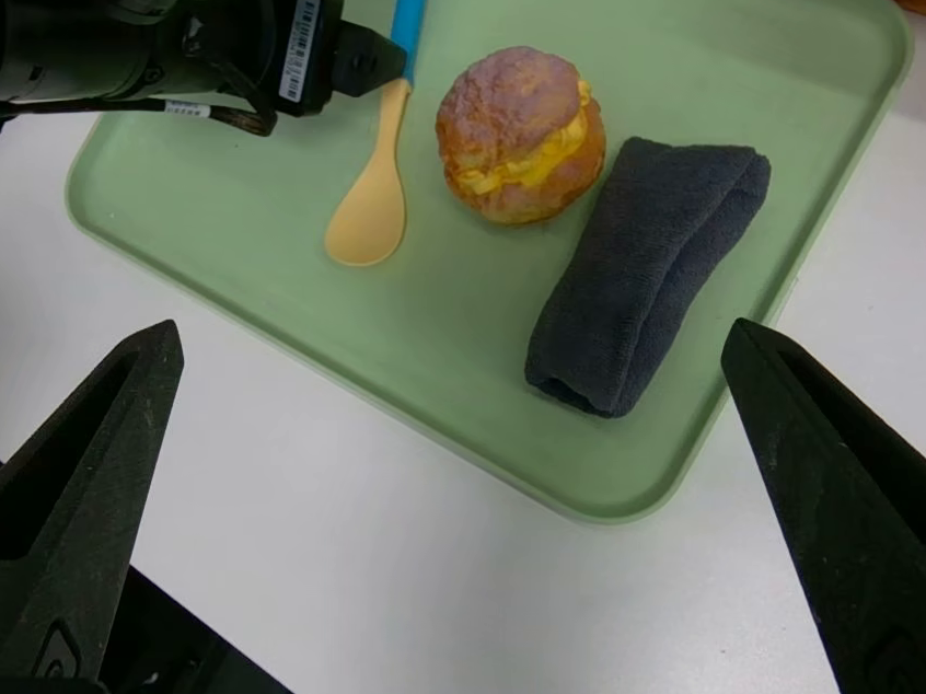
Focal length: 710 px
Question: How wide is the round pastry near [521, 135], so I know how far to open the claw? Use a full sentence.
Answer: Measured across, the round pastry near [521, 135] comes to 7.3 cm.

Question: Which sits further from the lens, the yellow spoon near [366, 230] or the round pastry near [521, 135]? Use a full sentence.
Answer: Between the round pastry near [521, 135] and the yellow spoon near [366, 230], the one lying at greater depth is the yellow spoon.

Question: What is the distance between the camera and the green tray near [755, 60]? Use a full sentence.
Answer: The green tray near [755, 60] lies at roughly 33.3 cm from the camera.

